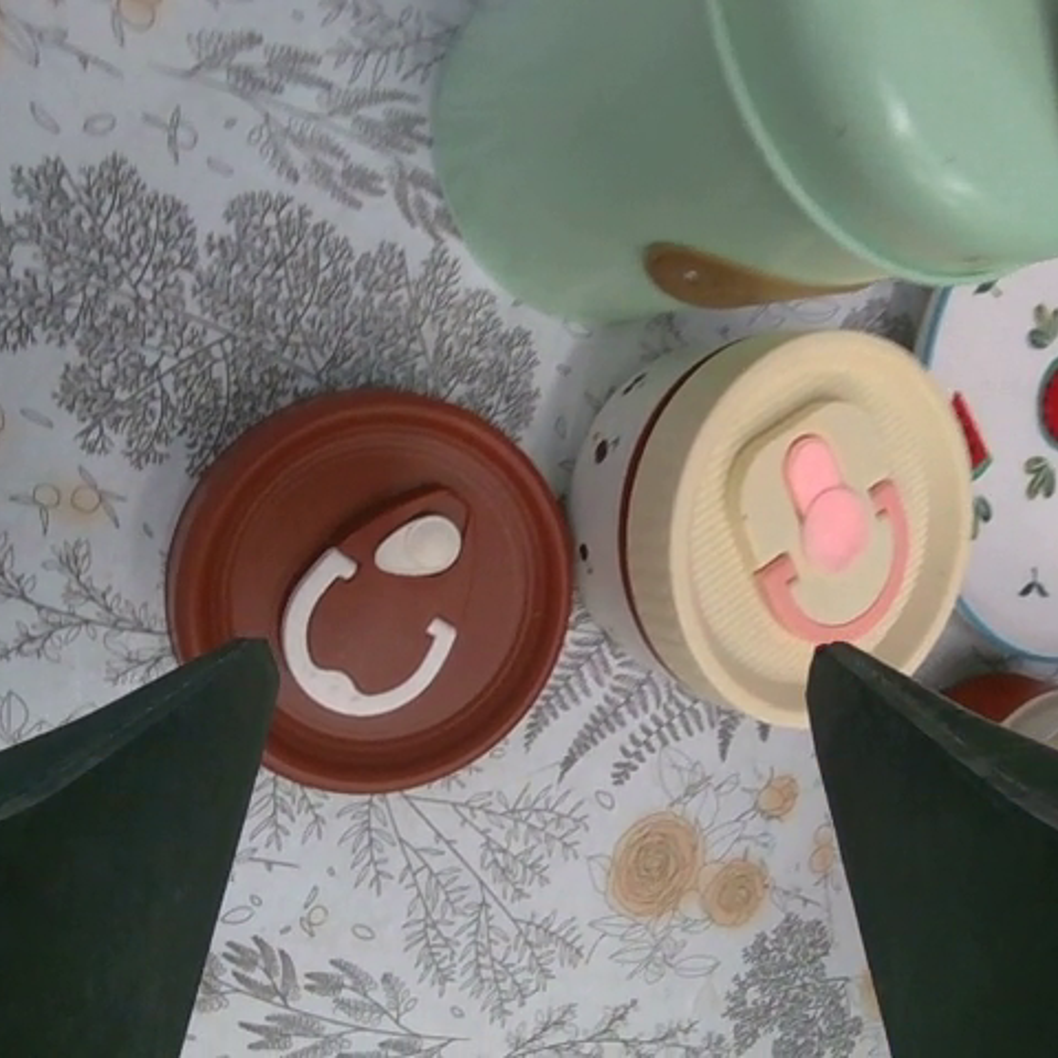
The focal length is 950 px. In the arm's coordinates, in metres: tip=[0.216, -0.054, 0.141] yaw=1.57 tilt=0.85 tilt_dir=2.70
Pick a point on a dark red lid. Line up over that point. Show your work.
Dark red lid: pixel (366, 578)
Where the gripper would land: (351, 559)
Gap right in the image ≈ 0.004 m
Gap up in the image ≈ -0.006 m
Image right, in the arm's axes = (cos(yaw), sin(yaw)) = (cos(1.57), sin(1.57)) = (0.001, 1.000)
Image up, in the arm's axes = (-sin(yaw), cos(yaw)) = (-1.000, 0.001)
Move = gap right × image right + gap up × image up = 0.004 × (0.001, 1.000) + (-0.006) × (-1.000, 0.001) = (0.006, 0.004) m
Target = tip + move = (0.216, -0.054) + (0.006, 0.004) = (0.222, -0.050) m
Length of the move = √(0.006² + 0.004²) = 0.007 m
Lined up before moving (within 0.02 m)? 0.007 < 0.02, so yes
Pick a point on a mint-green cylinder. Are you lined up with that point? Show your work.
Mint-green cylinder: pixel (763, 155)
Where the gripper would land: (351, 559)
Gap right in the image ≈ 0.041 m
Gap up in the image ≈ 0.082 m
Image right, in the arm's axes = (cos(yaw), sin(yaw)) = (cos(1.57), sin(1.57)) = (0.001, 1.000)
Image up, in the arm's axes = (-sin(yaw), cos(yaw)) = (-1.000, 0.001)
Move = gap right × image right + gap up × image up = 0.041 × (0.001, 1.000) + 0.082 × (-1.000, 0.001) = (-0.082, 0.041) m
Target = tip + move = (0.216, -0.054) + (-0.082, 0.041) = (0.134, -0.013) m
Length of the move = √((-0.082)² + 0.041²) = 0.092 m
Lined up (within 0.02 m)? 0.092 ≥ 0.02, so no
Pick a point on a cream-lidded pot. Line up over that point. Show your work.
Cream-lidded pot: pixel (774, 530)
Where the gripper would land: (351, 559)
Gap right in the image ≈ 0.107 m
Gap up in the image ≈ 0.008 m
Image right, in the arm's axes = (cos(yaw), sin(yaw)) = (cos(1.57), sin(1.57)) = (0.001, 1.000)
Image up, in the arm's axes = (-sin(yaw), cos(yaw)) = (-1.000, 0.001)
Move = gap right × image right + gap up × image up = 0.107 × (0.001, 1.000) + 0.008 × (-1.000, 0.001) = (-0.008, 0.107) m
Target = tip + move = (0.216, -0.054) + (-0.008, 0.107) = (0.208, 0.053) m
Length of the move = √((-0.008)² + 0.107²) = 0.107 m
Lined up before moving (within 0.02 m)? 0.107 ≥ 0.02, so no
